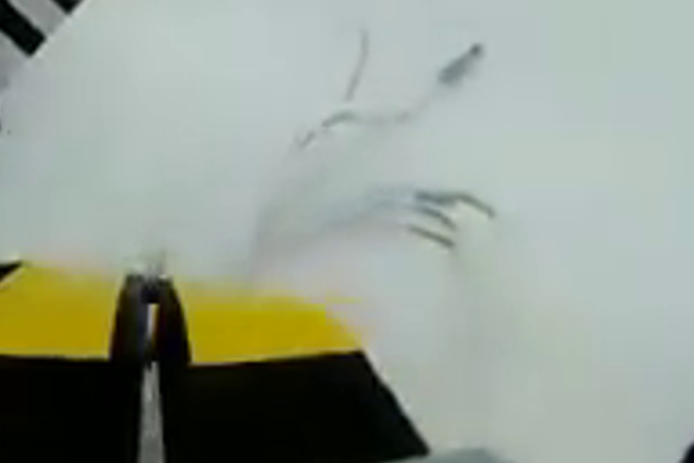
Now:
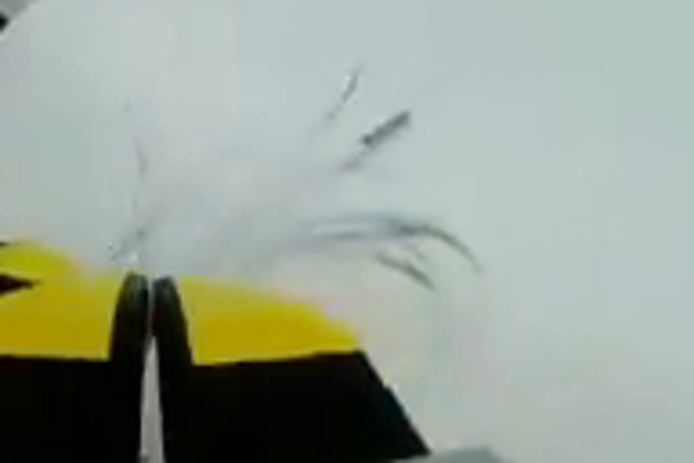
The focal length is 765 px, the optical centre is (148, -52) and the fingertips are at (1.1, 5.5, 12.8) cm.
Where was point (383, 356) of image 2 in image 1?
[388, 350]
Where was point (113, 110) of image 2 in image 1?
[151, 115]
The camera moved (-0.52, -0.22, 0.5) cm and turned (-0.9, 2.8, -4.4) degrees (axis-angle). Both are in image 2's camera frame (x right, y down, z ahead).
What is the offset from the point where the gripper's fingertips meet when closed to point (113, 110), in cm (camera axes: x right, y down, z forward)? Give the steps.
In image 1: (151, 115)
Lens distortion: small
With the camera's turn undone = (151, 115) rotated by (0.9, -2.8, 4.4) degrees = (101, 101)
Disparity in x = 101 - 113 = -12 px
Pixels from centre = 101 - 148 = -47 px
Depth = (focal length * move right - pixels from centre * move ahead) / disparity = (765 * (-0.52) - (-47) * 0.5) / (-12) = (-397.8 - (-23.5)) / (-12) = -374.3 / (-12) = 31.2 cm
Right of the camera = (x - centre x) * depth / focal length = (113 - 148) * 31.2 / 765 = -1.4 cm
Down from the camera = (y - centre y) * depth / focal length = (110 - (-52)) * 31.2 / 765 = 6.6 cm
From the fingertips = (right, down, depth) - fingertips = (-1.4, 6.6, 31.2) - (1.1, 5.5, 12.8) = (-2.5, 1.1, 18.4) cm
Between the fingers? no
